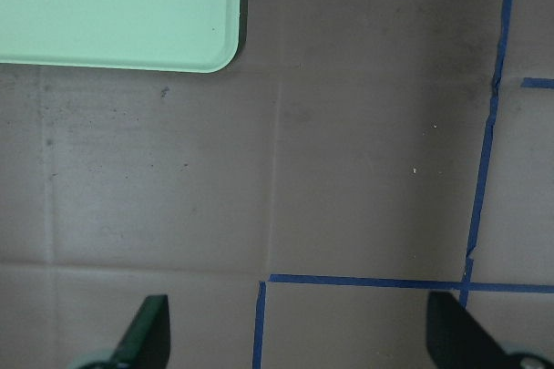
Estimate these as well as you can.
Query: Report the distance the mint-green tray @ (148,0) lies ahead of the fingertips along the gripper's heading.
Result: 28.9 cm
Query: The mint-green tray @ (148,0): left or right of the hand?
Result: left
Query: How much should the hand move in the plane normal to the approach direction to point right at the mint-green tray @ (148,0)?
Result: left by 13.3 cm and up by 18.3 cm
